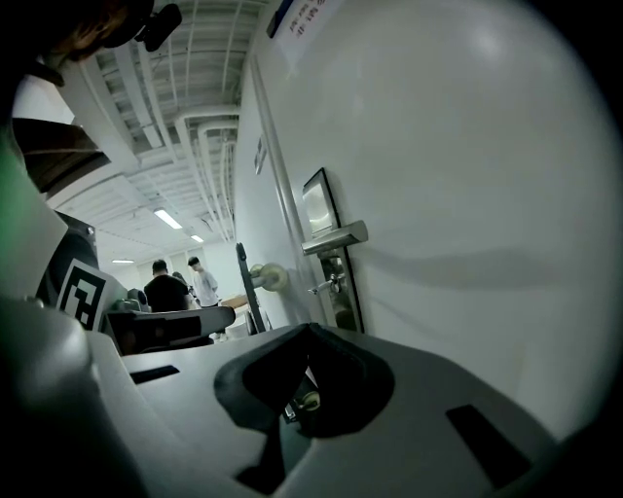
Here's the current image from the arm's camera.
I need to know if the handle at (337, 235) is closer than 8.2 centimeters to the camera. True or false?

false

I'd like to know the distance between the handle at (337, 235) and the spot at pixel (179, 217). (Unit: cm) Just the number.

378.4

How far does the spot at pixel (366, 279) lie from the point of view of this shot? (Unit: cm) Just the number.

21.3

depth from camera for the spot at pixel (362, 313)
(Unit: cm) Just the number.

23.7

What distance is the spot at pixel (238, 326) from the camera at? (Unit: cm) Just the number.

184.5

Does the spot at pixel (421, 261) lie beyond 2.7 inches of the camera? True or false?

true

